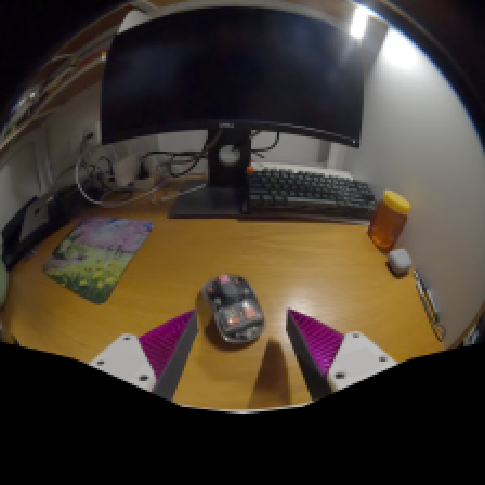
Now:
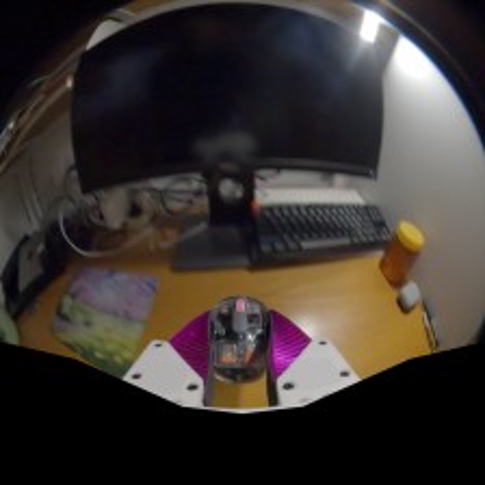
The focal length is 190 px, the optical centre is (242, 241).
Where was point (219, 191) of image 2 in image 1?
[219, 155]
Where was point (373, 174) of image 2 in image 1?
[356, 143]
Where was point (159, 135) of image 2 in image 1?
[173, 98]
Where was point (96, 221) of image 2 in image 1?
[106, 183]
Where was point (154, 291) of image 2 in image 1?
[149, 230]
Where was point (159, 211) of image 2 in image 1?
[164, 176]
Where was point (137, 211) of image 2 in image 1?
[145, 174]
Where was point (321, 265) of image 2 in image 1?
[307, 223]
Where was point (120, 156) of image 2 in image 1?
[140, 114]
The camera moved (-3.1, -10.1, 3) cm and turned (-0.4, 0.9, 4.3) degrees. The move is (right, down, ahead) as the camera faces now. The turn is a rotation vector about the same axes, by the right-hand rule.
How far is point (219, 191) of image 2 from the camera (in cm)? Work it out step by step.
Same point in image 1: (219, 155)
Lens distortion: too large to triangulate
Estimated depth: about 38.8 cm
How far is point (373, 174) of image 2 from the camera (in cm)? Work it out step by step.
Same point in image 1: (356, 143)
Lens distortion: too large to triangulate
Estimated depth: about 28.0 cm
